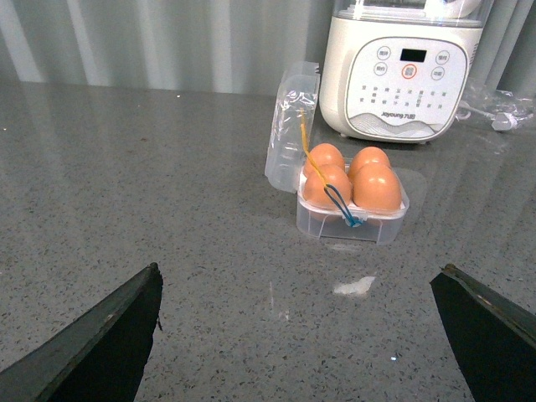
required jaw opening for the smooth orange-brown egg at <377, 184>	4.0 centimeters
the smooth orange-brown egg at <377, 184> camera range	28.4 centimeters
